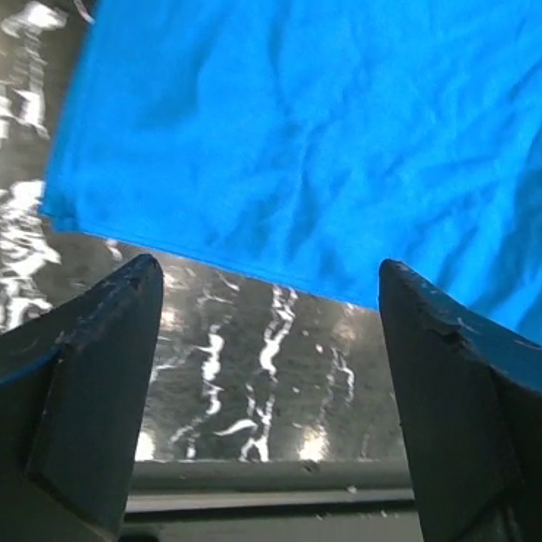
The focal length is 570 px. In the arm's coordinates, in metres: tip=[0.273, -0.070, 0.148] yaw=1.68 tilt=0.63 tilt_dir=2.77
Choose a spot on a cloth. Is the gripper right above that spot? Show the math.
Cloth: pixel (365, 53)
Where the gripper would land: (183, 148)
Offset right in the image ~ 0.092 m
Offset up in the image ~ 0.044 m
Image right, in the arm's axes = (cos(yaw), sin(yaw)) = (cos(1.68), sin(1.68)) = (-0.109, 0.994)
Image up, in the arm's axes = (-sin(yaw), cos(yaw)) = (-0.994, -0.109)
Move = offset right * image right + offset up * image up = 0.092 * (-0.109, 0.994) + 0.044 * (-0.994, -0.109) = (-0.054, 0.087) m
Target = tip + move = (0.273, -0.070) + (-0.054, 0.087) = (0.219, 0.017) m
Distance to move = sqrt((-0.054)**2 + 0.087**2) = 0.102 m
Lined up (within 0.02 m)? 0.102 >= 0.02, so no
